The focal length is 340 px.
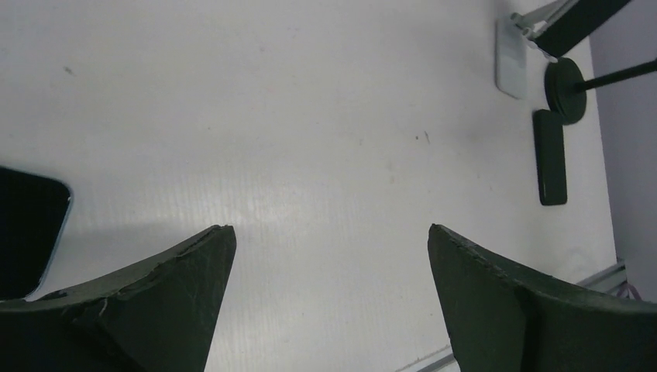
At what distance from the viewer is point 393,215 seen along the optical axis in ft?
1.116

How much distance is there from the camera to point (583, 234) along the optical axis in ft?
1.849

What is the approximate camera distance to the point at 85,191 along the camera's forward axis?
0.208m

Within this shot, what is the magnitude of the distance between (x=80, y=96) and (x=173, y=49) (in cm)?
6.9

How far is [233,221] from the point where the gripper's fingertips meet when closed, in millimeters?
129

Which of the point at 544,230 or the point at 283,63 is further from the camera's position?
the point at 544,230

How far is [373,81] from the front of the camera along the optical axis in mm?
340

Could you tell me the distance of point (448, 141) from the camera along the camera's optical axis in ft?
1.293

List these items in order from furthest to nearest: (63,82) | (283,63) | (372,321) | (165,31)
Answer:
(372,321)
(283,63)
(165,31)
(63,82)

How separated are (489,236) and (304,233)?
26.0 cm

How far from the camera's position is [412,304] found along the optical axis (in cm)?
34.5

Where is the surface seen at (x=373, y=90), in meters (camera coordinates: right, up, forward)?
(0.042, 0.100, 0.340)

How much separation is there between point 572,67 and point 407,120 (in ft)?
1.282

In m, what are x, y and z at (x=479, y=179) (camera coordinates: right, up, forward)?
(0.184, 0.012, 0.421)

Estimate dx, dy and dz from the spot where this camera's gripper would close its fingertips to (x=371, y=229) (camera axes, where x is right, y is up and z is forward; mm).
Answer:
(39, -21, 175)

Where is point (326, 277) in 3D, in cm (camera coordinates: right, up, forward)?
(-0.5, -7.7, 29.5)

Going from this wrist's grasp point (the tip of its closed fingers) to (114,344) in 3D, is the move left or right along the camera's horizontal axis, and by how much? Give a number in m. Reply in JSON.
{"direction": "left", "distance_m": 0.044}

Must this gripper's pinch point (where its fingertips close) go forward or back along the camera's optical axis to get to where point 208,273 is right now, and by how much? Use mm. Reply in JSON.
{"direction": "back", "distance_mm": 30}

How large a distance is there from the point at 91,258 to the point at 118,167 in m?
0.060

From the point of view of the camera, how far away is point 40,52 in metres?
0.202

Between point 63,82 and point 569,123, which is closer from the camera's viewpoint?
point 63,82

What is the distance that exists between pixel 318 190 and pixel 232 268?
96 millimetres

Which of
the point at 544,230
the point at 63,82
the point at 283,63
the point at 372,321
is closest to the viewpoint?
the point at 63,82

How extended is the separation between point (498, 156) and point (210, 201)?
37.3 cm

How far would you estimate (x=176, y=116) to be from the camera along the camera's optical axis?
9.44 inches

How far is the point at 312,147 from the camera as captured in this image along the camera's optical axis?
297 millimetres

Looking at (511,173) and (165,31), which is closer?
(165,31)
